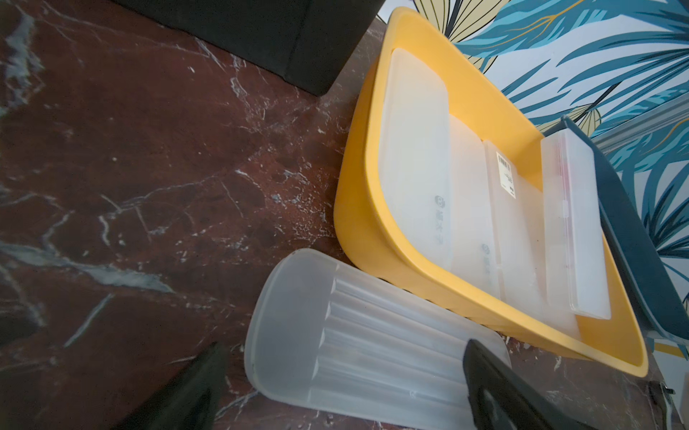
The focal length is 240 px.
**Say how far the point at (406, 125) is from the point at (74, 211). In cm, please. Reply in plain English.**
The distance is about 21.0 cm.

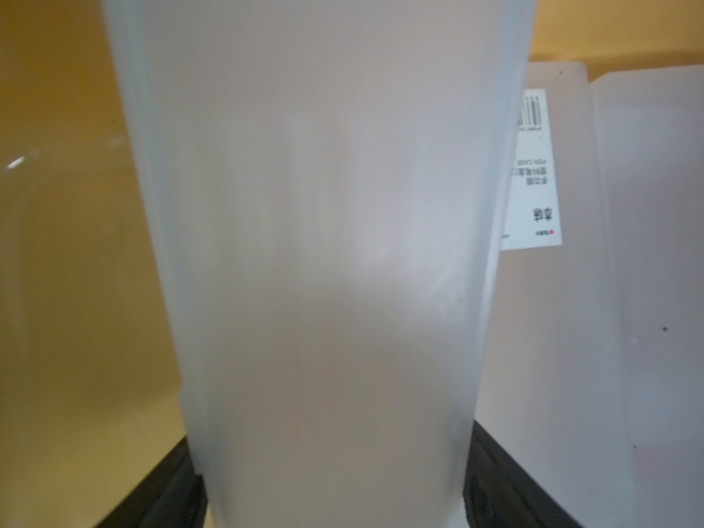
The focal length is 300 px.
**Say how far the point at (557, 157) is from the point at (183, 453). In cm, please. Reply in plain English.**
The distance is about 14.6 cm.

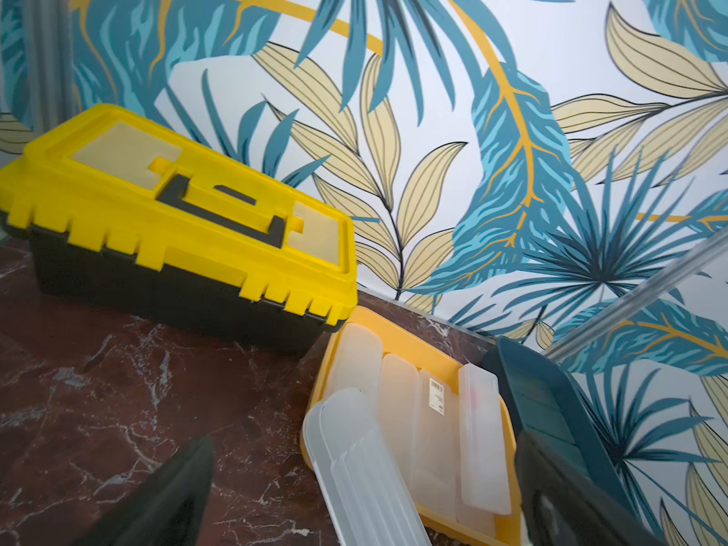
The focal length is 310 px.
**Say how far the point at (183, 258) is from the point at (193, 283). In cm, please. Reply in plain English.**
The distance is about 3.2 cm.

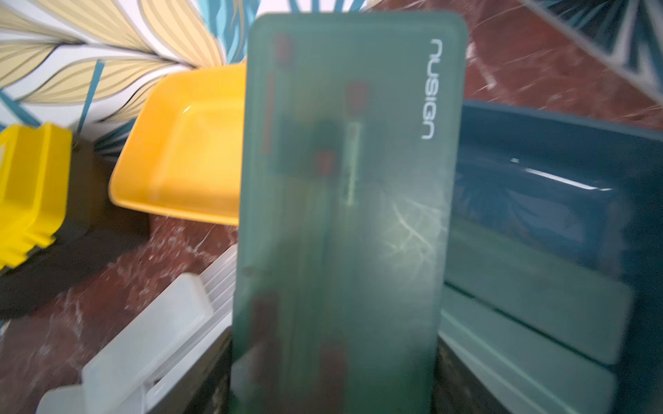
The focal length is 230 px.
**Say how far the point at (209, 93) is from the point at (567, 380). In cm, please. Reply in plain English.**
The distance is about 62.2 cm.

